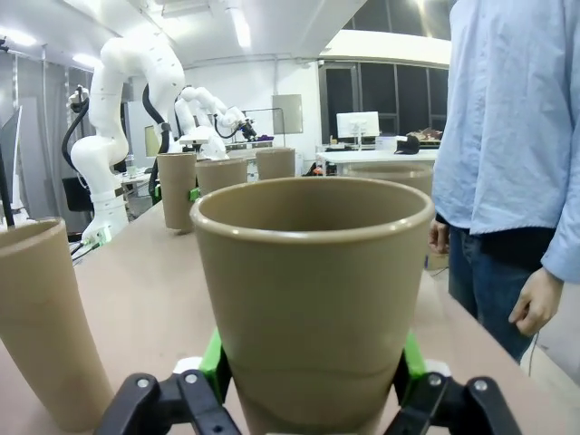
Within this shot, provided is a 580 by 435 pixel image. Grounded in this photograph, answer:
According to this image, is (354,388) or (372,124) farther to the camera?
(372,124)

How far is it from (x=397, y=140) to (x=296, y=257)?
5.337m

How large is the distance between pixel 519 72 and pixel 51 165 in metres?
5.068

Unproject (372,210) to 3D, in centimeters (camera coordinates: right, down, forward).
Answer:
(3.3, -0.8, 12.8)

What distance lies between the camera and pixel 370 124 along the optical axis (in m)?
5.152

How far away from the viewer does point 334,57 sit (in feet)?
18.606

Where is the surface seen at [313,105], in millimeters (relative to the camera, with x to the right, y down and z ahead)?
(461, -2461, 6007)

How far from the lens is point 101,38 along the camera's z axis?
10.537 feet

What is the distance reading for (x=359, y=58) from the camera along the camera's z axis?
5.787 m

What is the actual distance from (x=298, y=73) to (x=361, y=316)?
253.84 inches

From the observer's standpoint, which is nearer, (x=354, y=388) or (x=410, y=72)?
(x=354, y=388)

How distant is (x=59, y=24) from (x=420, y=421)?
14.048 ft

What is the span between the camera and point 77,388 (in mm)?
179

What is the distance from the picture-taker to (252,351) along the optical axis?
0.295 feet

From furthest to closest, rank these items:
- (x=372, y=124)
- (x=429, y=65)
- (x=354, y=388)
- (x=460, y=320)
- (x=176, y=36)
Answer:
(x=429, y=65) > (x=372, y=124) > (x=176, y=36) > (x=460, y=320) > (x=354, y=388)

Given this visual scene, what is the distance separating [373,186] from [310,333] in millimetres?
69

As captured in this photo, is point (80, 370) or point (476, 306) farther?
point (476, 306)

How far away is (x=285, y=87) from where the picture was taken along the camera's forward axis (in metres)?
5.809

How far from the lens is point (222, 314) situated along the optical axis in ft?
0.302

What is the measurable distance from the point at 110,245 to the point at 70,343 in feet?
1.796

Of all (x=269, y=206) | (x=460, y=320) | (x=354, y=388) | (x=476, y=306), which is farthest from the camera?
(x=476, y=306)

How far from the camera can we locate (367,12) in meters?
5.346

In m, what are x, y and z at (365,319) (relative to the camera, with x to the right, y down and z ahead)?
(0.020, 0.023, 0.081)
